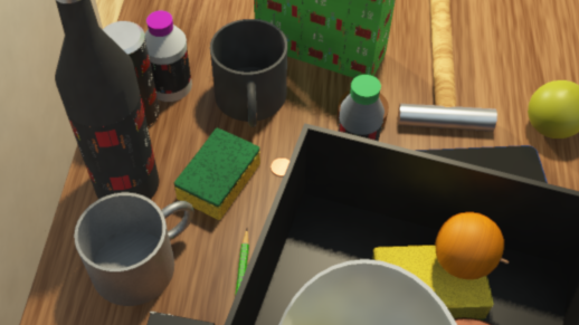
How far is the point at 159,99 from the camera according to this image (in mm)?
912

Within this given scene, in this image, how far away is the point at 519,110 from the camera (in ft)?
2.982

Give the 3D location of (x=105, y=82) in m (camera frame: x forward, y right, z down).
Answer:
(0.658, -0.169, -0.074)

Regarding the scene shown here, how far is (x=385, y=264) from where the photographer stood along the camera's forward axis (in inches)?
23.43

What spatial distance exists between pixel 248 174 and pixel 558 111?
351 mm

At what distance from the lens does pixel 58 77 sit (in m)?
0.667

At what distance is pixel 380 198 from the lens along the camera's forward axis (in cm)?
78.9

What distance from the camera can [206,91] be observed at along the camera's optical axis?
3.024 ft

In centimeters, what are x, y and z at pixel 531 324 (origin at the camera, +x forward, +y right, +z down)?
(73.8, 24.0, 16.2)

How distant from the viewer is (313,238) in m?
0.792

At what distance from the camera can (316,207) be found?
816 mm

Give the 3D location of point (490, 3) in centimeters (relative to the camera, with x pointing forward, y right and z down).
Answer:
(102.1, 27.0, -21.4)

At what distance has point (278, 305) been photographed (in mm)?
744
